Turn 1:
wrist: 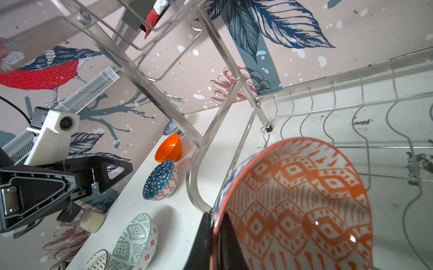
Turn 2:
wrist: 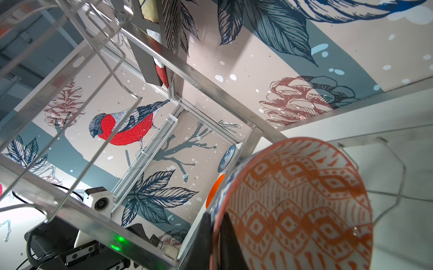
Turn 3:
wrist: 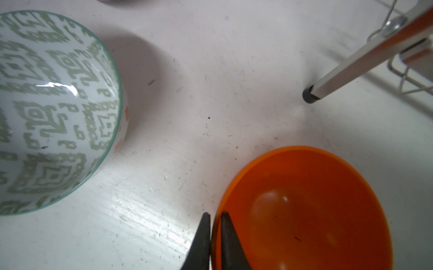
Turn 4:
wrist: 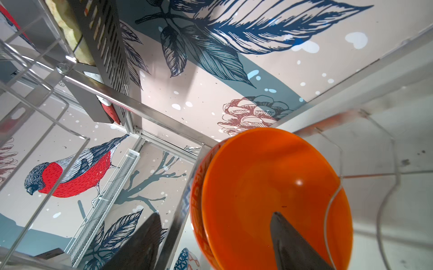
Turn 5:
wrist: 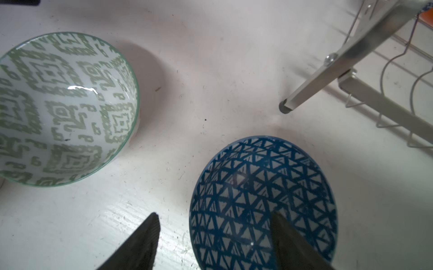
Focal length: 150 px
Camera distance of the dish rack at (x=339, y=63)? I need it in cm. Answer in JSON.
{"answer_cm": 11.2}

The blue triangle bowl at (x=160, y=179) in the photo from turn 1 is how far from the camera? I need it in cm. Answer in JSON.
{"answer_cm": 48.4}

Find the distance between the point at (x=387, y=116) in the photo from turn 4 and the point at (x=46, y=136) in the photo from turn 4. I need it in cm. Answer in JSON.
{"answer_cm": 103.8}

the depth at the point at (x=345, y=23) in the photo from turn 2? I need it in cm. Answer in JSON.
{"answer_cm": 22.0}

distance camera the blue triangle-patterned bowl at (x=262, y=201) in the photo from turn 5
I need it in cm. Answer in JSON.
{"answer_cm": 16.7}

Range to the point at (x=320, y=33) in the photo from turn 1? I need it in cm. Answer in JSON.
{"answer_cm": 35.4}

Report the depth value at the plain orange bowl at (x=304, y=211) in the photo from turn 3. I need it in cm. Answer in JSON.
{"answer_cm": 12.4}

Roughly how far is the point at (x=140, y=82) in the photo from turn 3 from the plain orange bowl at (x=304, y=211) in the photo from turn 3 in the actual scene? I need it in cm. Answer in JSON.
{"answer_cm": 18.5}

